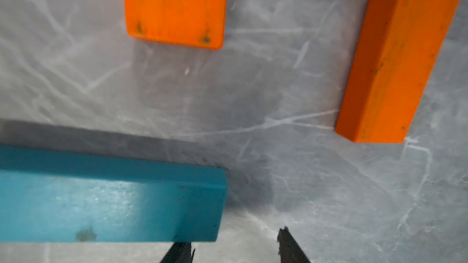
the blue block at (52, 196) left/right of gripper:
left
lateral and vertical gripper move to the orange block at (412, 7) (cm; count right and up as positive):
+6.6, +9.8
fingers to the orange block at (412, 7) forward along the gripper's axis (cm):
2.0
